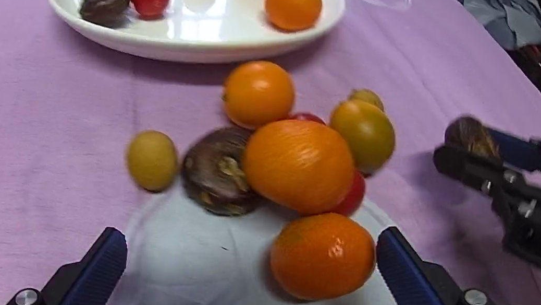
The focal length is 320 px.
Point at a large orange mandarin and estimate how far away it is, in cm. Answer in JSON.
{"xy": [300, 164], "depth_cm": 11.8}
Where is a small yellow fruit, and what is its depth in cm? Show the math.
Pixel: (152, 154)
Opposite edges: (151, 130), (151, 191)
Span in pixels = 191 − 130 = 61 px
Real span ≈ 2.8 cm
Depth = focal length × real span ÷ span in pixels = 320 × 2.8 ÷ 61 = 14.7 cm
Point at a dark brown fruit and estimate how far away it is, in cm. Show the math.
Pixel: (213, 175)
Opposite edges: (213, 131), (225, 215)
Span in pixels = √((225 − 213)² + (215 − 131)²) = 85 px
Real span ≈ 4.0 cm
Depth = focal length × real span ÷ span in pixels = 320 × 4.0 ÷ 85 = 15.1 cm
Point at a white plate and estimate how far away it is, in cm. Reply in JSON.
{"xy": [210, 22], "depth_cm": 23.6}
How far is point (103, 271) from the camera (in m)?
0.091
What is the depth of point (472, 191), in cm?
19.0
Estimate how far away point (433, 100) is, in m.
0.244
